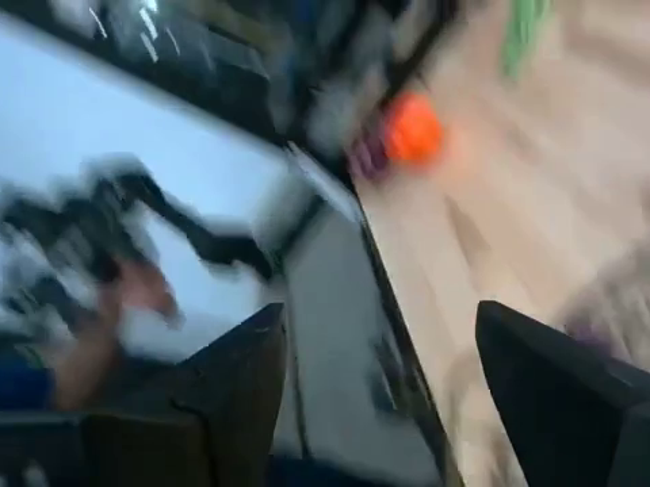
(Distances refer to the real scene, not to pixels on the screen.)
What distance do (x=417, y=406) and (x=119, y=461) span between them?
0.419 meters

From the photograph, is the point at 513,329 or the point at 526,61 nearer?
the point at 513,329

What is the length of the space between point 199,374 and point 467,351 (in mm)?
367

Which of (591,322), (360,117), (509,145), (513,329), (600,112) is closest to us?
(513,329)

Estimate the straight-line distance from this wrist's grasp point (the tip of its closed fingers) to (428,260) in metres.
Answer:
0.395

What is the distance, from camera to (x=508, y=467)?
1.045 feet

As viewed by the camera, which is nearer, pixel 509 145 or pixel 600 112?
pixel 600 112

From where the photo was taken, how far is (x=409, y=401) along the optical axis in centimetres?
43.2

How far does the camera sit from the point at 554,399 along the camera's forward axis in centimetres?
7.1

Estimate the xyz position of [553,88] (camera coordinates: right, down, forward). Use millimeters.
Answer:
(223, -152, 414)

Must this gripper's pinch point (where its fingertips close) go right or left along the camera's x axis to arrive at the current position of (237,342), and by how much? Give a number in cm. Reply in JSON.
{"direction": "left", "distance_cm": 3.2}

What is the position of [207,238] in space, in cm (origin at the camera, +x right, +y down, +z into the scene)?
(-20.4, -0.9, 78.0)

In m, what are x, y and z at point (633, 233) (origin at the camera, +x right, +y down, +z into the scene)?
(0.220, -0.007, 0.299)

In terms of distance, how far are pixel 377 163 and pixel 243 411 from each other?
0.576 m

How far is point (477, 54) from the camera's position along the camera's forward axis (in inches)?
21.66

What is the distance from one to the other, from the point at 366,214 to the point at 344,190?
100 mm

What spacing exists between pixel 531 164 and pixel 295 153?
0.387 metres

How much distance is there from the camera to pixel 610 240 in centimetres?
31.3

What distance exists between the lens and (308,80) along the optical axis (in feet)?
2.139

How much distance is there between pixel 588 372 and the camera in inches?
2.57

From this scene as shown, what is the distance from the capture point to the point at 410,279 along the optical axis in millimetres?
508

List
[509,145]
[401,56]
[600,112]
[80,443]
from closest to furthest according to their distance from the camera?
[80,443]
[600,112]
[509,145]
[401,56]

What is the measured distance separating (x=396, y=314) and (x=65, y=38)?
545 millimetres

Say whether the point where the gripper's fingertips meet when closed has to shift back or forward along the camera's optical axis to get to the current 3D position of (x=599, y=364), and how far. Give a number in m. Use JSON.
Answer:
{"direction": "back", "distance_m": 0.040}

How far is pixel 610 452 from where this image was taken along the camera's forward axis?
58 mm

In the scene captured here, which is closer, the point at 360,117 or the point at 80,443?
the point at 80,443

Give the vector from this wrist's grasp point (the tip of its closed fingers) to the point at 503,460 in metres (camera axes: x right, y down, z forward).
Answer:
(0.119, 0.147, 0.216)
